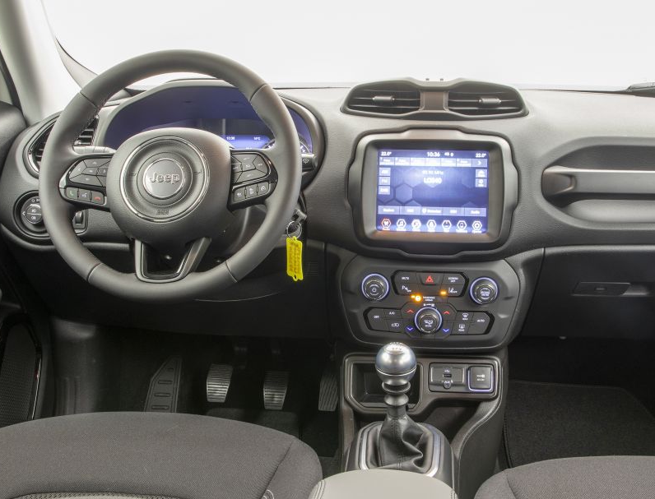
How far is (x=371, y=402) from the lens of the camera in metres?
1.46

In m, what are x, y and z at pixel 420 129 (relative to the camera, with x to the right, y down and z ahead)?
(0.21, -0.27, 1.30)

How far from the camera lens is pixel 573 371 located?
1927mm

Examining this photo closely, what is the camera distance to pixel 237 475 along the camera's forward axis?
0.96 meters

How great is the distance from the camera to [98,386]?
177cm

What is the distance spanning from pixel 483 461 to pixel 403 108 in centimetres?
91

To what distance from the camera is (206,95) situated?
145cm

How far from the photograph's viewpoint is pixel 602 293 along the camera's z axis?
143 cm

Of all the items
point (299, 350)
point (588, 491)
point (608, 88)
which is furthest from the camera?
point (299, 350)

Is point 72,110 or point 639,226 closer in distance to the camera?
point 72,110

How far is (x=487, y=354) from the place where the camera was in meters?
1.45

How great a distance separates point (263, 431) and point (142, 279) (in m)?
0.37

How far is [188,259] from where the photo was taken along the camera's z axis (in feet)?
3.39

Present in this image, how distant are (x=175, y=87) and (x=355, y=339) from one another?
0.76 metres

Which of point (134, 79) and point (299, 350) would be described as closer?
point (134, 79)

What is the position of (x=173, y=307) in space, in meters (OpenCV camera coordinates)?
(-0.41, 0.15, 1.55)

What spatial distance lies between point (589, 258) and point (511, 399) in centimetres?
76

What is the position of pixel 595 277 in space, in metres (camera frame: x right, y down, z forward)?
(0.64, 0.07, 1.39)

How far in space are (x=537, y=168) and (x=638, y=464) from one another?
0.64 m

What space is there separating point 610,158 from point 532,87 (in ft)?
1.25

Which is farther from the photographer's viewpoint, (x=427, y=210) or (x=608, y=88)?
(x=608, y=88)

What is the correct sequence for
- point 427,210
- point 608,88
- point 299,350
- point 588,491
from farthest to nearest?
1. point 299,350
2. point 608,88
3. point 427,210
4. point 588,491

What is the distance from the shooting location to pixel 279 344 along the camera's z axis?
186 centimetres
